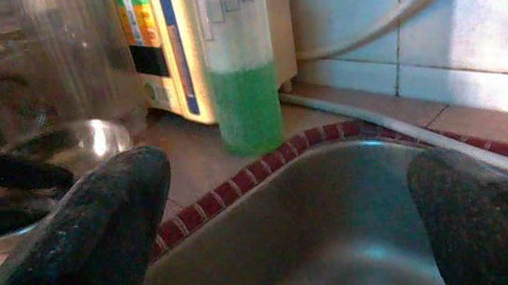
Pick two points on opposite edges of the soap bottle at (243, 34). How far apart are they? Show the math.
Real size ≈ 5.7 cm
Edge pixels: (202, 41), (269, 30)
Apparent size = sqrt((269 - 202)^2 + (41 - 30)^2) = 68 px
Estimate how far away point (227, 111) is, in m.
0.344
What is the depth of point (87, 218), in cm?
6.3
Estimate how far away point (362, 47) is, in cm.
44.1
